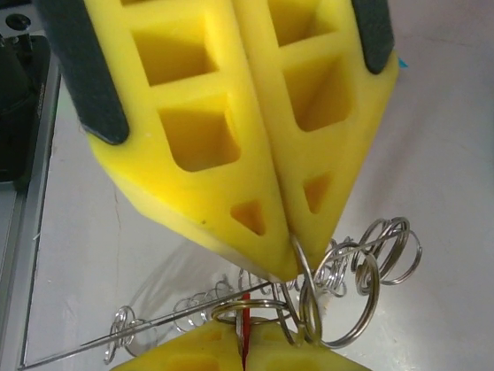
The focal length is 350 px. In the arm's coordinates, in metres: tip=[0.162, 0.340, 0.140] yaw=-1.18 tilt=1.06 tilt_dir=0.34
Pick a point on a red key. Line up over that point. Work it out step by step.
Red key: pixel (245, 329)
Spot straight below the gripper: (243, 336)
Gap right in the picture ~ -0.001 m
Gap up in the picture ~ -0.002 m
Picture right, in the arm's axes = (cos(yaw), sin(yaw)) = (cos(-1.18), sin(-1.18)) = (0.381, -0.925)
Picture up, in the arm's axes = (-sin(yaw), cos(yaw)) = (0.925, 0.381)
Move = gap right * picture right + gap up * picture up = -0.001 * (0.381, -0.925) + (-0.002) * (0.925, 0.381) = (-0.002, 0.000) m
Goal = tip + move = (0.162, 0.340) + (-0.002, 0.000) = (0.160, 0.340) m
Length of the move = sqrt((-0.002)**2 + 0.000**2) = 0.002 m
Already lined up (within 0.02 m)? 0.002 < 0.02, so yes
